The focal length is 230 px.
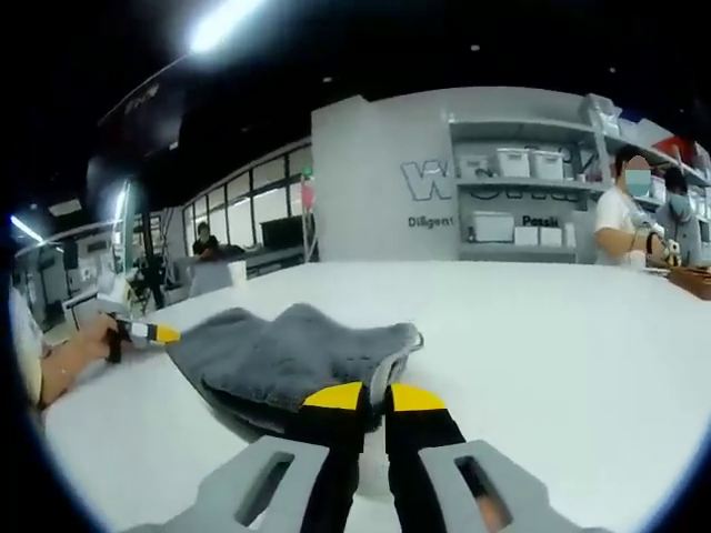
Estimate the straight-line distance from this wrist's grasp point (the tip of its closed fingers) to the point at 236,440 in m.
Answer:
0.148

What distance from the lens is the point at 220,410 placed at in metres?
0.171

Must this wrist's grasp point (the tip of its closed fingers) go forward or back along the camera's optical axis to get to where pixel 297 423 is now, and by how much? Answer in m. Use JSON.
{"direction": "back", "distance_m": 0.056}

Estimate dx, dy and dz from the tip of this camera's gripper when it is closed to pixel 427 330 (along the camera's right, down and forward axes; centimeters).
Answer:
(7.7, 2.4, 20.8)

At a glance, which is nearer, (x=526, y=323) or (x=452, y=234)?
(x=526, y=323)

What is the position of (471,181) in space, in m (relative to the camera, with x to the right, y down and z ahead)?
(0.840, -0.767, 1.666)

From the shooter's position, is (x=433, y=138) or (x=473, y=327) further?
(x=433, y=138)

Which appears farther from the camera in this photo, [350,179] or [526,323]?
[350,179]

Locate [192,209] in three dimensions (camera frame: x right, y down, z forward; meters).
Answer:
(-4.962, -1.912, 5.156)

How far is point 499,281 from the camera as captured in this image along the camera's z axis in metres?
0.552

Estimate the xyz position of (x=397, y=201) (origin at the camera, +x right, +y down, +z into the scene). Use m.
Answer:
(0.340, -0.860, 2.601)

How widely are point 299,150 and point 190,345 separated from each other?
4.047m

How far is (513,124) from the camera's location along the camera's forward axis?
1.470m

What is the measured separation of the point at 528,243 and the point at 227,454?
7.477ft

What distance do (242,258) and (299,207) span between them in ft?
5.884

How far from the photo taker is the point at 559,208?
183.1 cm

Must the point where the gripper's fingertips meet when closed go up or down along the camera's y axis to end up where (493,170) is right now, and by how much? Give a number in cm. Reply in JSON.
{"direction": "up", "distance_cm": 96.9}

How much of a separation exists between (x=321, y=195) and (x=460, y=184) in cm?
181.1

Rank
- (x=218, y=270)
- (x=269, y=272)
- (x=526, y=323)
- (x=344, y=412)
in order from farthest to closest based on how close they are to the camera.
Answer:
(x=269, y=272), (x=218, y=270), (x=526, y=323), (x=344, y=412)

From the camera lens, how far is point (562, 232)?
1.626 meters

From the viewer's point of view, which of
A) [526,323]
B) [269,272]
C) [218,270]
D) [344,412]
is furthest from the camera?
[269,272]

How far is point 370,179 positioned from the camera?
2.645m

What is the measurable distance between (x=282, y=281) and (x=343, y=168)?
2371 mm

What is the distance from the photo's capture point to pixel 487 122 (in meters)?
1.534

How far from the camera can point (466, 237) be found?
2291mm

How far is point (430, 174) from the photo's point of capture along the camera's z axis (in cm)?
238.1

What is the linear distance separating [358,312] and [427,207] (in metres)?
2.315
